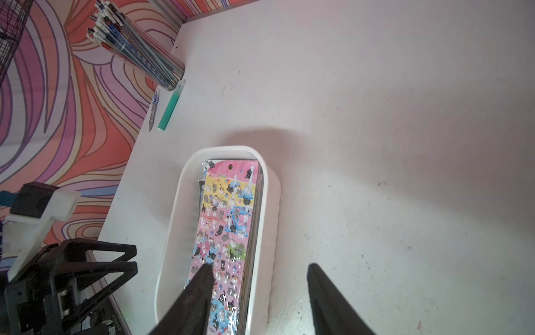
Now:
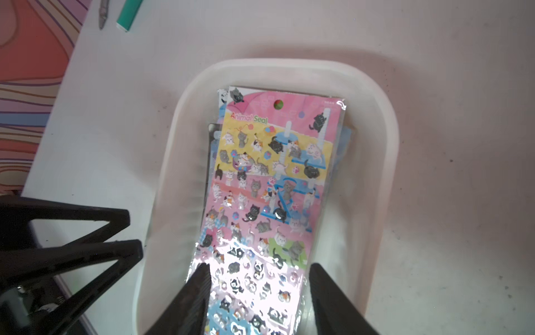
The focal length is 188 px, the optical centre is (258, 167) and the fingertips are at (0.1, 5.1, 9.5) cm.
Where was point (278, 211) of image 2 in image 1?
[232, 227]
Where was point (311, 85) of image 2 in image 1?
[243, 155]
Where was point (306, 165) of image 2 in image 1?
[244, 198]
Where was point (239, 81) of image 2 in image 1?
[211, 157]
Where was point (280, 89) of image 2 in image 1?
[231, 158]
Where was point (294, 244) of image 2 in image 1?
[240, 245]
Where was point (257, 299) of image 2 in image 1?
[222, 284]
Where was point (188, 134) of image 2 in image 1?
[187, 188]
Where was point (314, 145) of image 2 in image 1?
[247, 186]
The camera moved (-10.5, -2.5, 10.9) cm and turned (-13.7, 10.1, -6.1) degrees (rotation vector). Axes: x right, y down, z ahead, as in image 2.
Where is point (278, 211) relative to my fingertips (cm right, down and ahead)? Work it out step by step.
In image 1: (232, 227)
Lens distortion: small
With the camera's turn undone = (232, 227) rotated by (13.7, -10.1, 6.1) degrees = (195, 177)
Shift in x = 195 − 278 = -83 px
Pixels from centre = 195 − 258 = -63 px
Depth = (focal length × move right − pixels from centre × move ahead) ÷ shift = (188 × (-10.5) − (-63) × 10.9) ÷ (-83) = (-1974 − (-686.7)) ÷ (-83) = -1287.3 ÷ (-83) = 15.5 cm
Right of the camera ≈ 1.6 cm
Down from the camera ≈ 3.4 cm
From the fingertips = (right, down, depth) − fingertips = (1.6, 3.4, 15.5) − (0.1, 5.1, 9.5) = (1.5, -1.7, 6.0) cm
Is that point where the fingertips would close? no
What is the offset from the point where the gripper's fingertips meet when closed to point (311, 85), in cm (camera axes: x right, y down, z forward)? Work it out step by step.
In image 1: (243, 155)
Lens distortion: small
With the camera's turn undone = (243, 155) rotated by (13.7, -10.1, 6.1) degrees = (211, 104)
Shift in x = 211 − 311 = -100 px
Pixels from centre = 211 − 258 = -47 px
Depth = (focal length × move right − pixels from centre × move ahead) ÷ shift = (188 × (-10.5) − (-47) × 10.9) ÷ (-100) = (-1974 − (-512.3)) ÷ (-100) = -1461.7 ÷ (-100) = 14.6 cm
Right of the camera ≈ 4.1 cm
Down from the camera ≈ -5.9 cm
From the fingertips = (right, down, depth) − fingertips = (4.1, -5.9, 14.6) − (0.1, 5.1, 9.5) = (4.0, -11.0, 5.1) cm
Is that point where the fingertips would close? no
